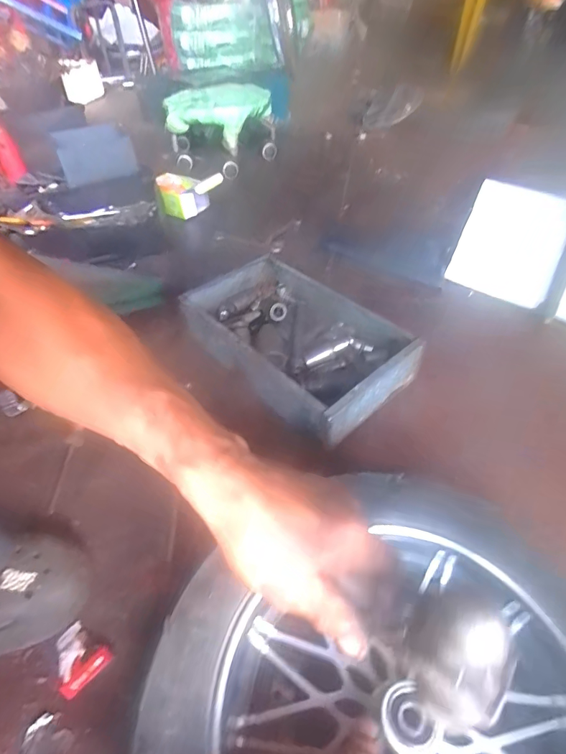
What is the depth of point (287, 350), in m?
0.59
